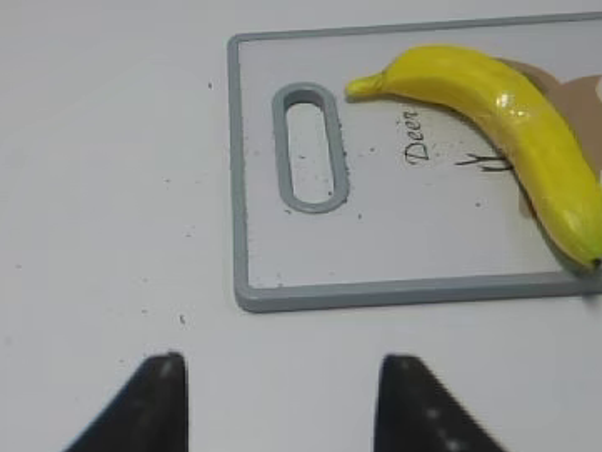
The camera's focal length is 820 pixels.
<question>How far off is the point at [442, 449] from whoever took this picture, in centimeters? A rough figure will do.</question>
<answer>9 centimeters.</answer>
<question>Based on this photo, what's the distance between the point at [349, 5] and the point at [532, 226], in centimeters? A rough figure will do.</question>
<answer>23 centimeters.</answer>
<question>The point at [526, 60] — depth, in centimeters? A rough figure will do.</question>
<answer>53 centimeters.</answer>
<question>Looking at this photo, what's the depth of the point at [349, 5], in centimeters? A rough figure will do.</question>
<answer>58 centimeters.</answer>
<question>Report the depth value at the point at [532, 226]. I need it in centimeters. A rough figure will do.</question>
<answer>44 centimeters.</answer>
<question>Quick one: depth of the point at [24, 164], in centimeters? A rough figure will do.</question>
<answer>47 centimeters.</answer>
